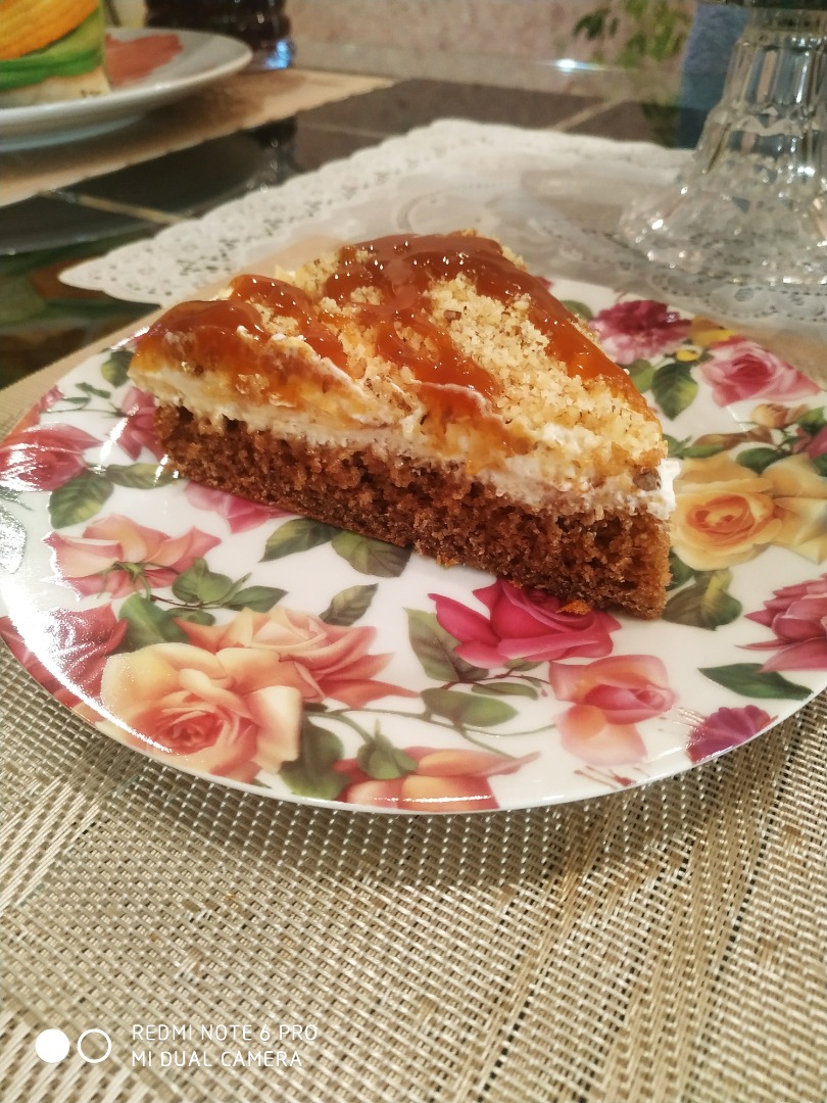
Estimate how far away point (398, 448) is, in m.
0.153
